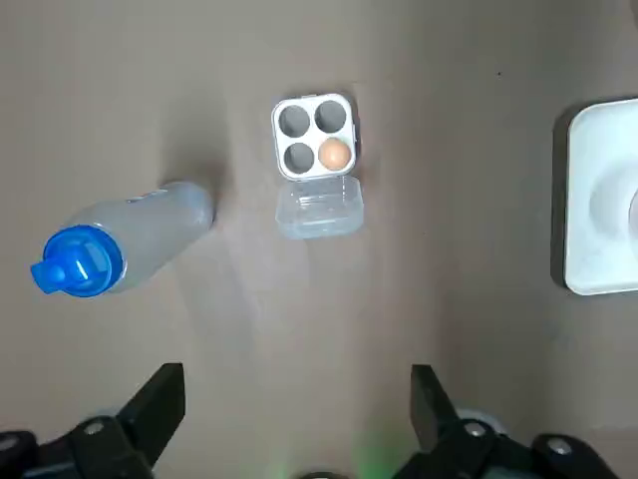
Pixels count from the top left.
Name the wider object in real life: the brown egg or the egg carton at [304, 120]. the egg carton
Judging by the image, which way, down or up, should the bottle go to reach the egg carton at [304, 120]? up
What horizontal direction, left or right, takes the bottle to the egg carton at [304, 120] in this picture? right
